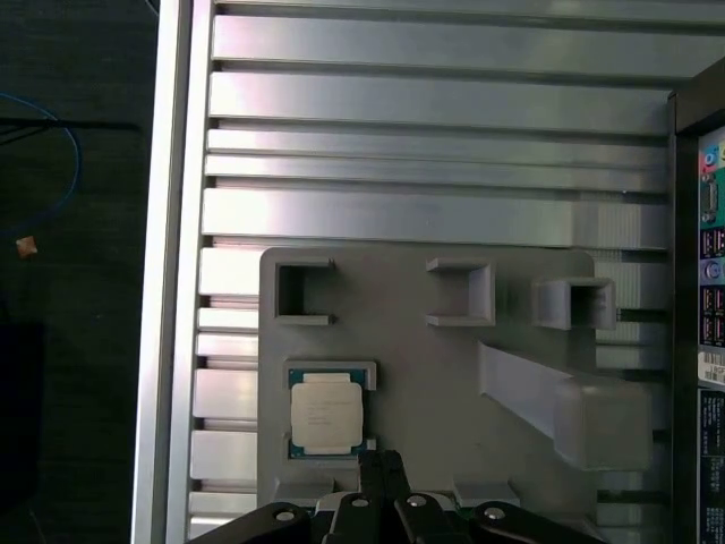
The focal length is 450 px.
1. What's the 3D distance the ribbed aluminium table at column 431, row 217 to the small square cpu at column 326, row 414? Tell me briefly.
roughly 142 mm
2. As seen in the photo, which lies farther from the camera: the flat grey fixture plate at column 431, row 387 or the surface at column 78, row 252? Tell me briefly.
The surface at column 78, row 252, I'd say.
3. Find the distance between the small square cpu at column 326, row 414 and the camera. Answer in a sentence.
It's 270 mm away.
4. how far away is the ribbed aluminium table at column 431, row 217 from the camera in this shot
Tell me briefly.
Roughly 297 mm.
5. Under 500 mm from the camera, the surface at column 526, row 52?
Yes
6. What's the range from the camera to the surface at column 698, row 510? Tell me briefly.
Approximately 275 mm.
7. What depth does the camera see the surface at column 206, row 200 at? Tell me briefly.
297 mm.
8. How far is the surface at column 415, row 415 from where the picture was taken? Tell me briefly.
285 mm or so.
